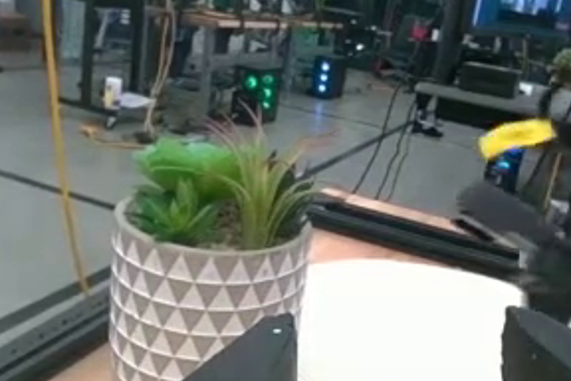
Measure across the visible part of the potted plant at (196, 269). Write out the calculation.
Real span ≈ 12.0 cm
Edge pixels: (114, 266), (304, 273)
Span in the image = √((304 − 114)² + (273 − 266)²) = 190 px
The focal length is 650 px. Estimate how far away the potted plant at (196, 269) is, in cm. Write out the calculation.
Distance from the camera = focal length × real span / span in the image = 650 × 12.0 / 190 = 41.1 cm
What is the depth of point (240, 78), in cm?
488.5
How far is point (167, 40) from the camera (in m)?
4.664
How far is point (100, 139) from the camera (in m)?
4.091
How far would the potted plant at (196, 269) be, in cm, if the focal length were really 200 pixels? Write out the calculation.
Distance from the camera = focal length × real span / span in the image = 200 × 12.0 / 190 = 12.6 cm
